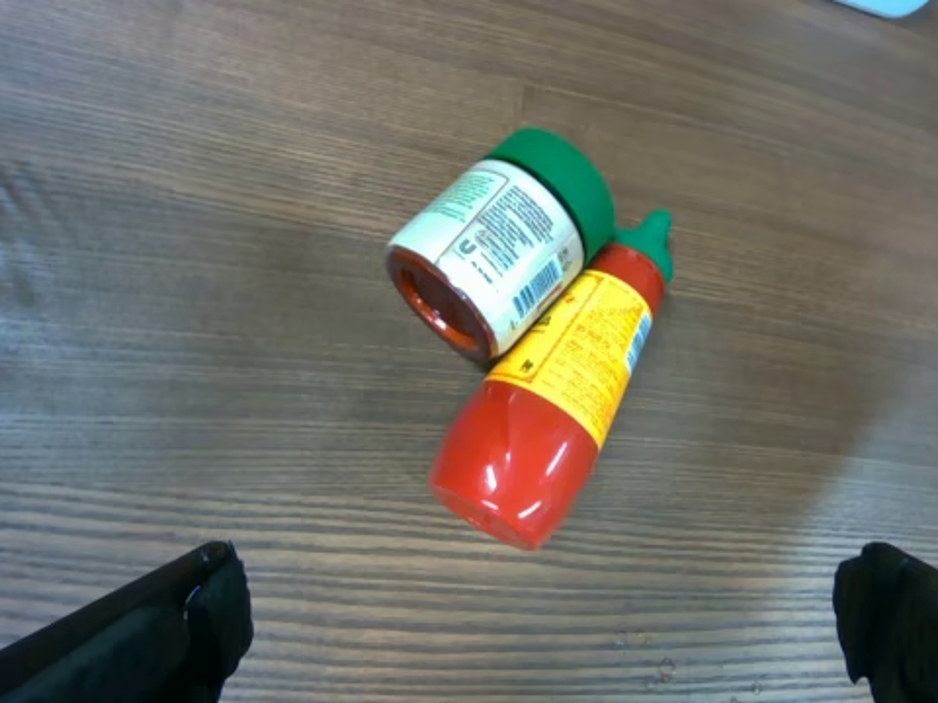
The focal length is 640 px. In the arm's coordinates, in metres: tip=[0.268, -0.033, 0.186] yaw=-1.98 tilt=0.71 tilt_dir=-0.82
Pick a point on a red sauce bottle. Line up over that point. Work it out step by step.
Red sauce bottle: at (526, 436)
Spot straight below the gripper: (401, 507)
Error right in the image: about 0.040 m
Error up in the image: about 0.029 m
Image right, in the arm's axes = (cos(yaw), sin(yaw)) = (cos(-1.98), sin(-1.98)) = (-0.398, -0.917)
Image up, in the arm's axes = (-sin(yaw), cos(yaw)) = (0.917, -0.398)
Move = error right * image right + error up * image up = 0.040 * (-0.398, -0.917) + 0.029 * (0.917, -0.398) = (0.011, -0.048) m
New position = tip + move = (0.268, -0.033) + (0.011, -0.048) = (0.279, -0.081) m
Distance to move = sqrt(0.011^2 + (-0.048)^2) = 0.049 m
Lined up before moving (within 0.02 m)? 0.049 >= 0.02, so no
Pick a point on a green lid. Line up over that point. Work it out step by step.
Green lid: at (536, 149)
Spot straight below the gripper: (401, 507)
Error right in the image: about 0.041 m
Error up in the image: about 0.149 m
Image right, in the arm's axes = (cos(yaw), sin(yaw)) = (cos(-1.98), sin(-1.98)) = (-0.398, -0.917)
Image up, in the arm's axes = (-sin(yaw), cos(yaw)) = (0.917, -0.398)
Move = error right * image right + error up * image up = 0.041 * (-0.398, -0.917) + 0.149 * (0.917, -0.398) = (0.120, -0.097) m
New position = tip + move = (0.268, -0.033) + (0.120, -0.097) = (0.388, -0.130) m
Distance to move = sqrt(0.120^2 + (-0.097)^2) = 0.154 m
Lined up before moving (within 0.02 m)? 0.154 >= 0.02, so no
